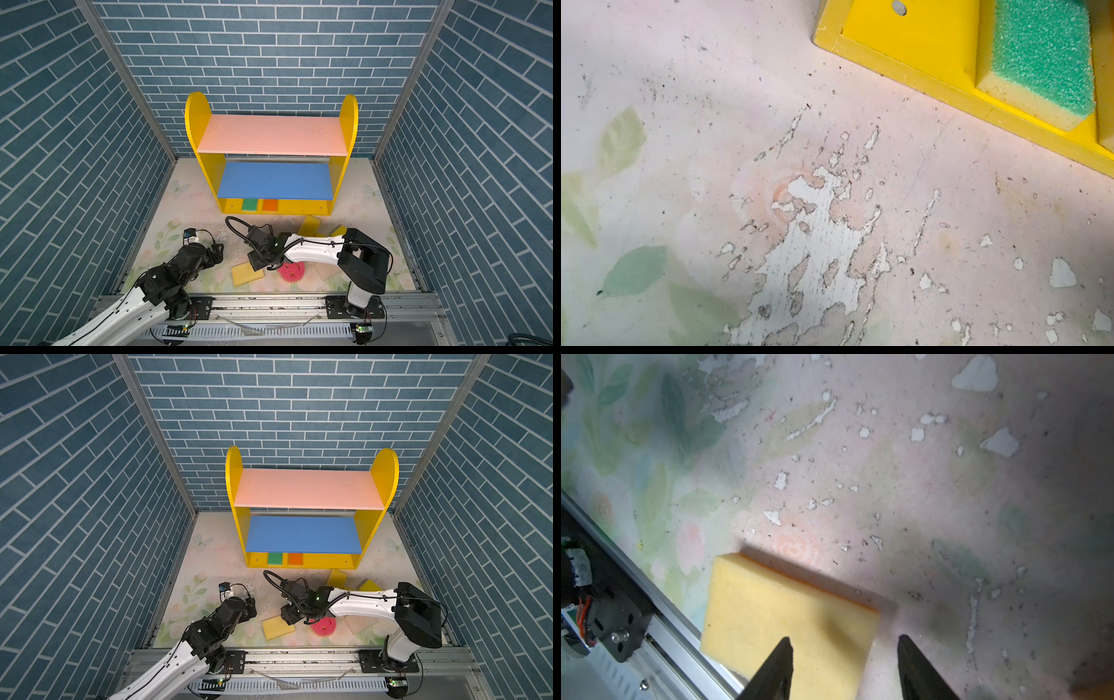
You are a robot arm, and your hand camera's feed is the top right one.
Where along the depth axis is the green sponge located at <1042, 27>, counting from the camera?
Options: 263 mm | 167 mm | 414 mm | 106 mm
263 mm
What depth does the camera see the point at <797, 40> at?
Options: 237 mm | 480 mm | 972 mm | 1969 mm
237 mm
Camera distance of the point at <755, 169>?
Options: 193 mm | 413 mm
193 mm
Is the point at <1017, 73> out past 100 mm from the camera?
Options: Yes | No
Yes
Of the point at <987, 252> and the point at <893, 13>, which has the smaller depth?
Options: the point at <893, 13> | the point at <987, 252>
the point at <987, 252>
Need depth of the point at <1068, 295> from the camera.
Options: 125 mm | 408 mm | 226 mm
226 mm
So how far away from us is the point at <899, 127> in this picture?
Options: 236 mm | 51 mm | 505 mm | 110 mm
236 mm
